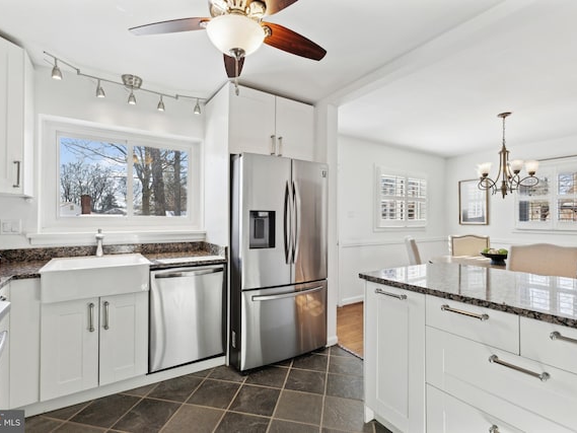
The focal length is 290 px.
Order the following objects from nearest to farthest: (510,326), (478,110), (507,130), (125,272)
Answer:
1. (510,326)
2. (125,272)
3. (478,110)
4. (507,130)

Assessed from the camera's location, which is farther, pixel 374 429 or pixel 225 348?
pixel 225 348

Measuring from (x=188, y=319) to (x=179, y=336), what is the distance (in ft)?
0.43

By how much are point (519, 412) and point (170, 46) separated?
2676 mm

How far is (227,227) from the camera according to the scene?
97.0 inches

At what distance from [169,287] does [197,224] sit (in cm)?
95

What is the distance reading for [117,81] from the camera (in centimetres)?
243

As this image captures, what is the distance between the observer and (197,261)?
2.35 metres

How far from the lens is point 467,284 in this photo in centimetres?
150

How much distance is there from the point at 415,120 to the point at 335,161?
1.48 meters

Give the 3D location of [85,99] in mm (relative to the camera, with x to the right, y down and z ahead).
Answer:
(-1701, -976, 2369)

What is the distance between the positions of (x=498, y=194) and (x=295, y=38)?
5.10 metres

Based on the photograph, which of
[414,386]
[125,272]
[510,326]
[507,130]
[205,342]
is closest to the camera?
[510,326]

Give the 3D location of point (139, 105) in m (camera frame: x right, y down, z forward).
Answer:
(-1.37, -1.01, 2.61)

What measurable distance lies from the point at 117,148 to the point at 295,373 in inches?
101

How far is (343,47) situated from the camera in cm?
204

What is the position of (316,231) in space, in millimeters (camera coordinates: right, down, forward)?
(256, 140, 2681)

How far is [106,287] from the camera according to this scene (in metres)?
1.94

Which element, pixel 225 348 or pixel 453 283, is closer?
pixel 453 283

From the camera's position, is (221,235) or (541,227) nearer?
(221,235)

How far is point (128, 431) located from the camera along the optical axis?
1656mm

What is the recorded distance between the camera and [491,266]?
3.13 m

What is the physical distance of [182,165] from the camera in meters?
2.99
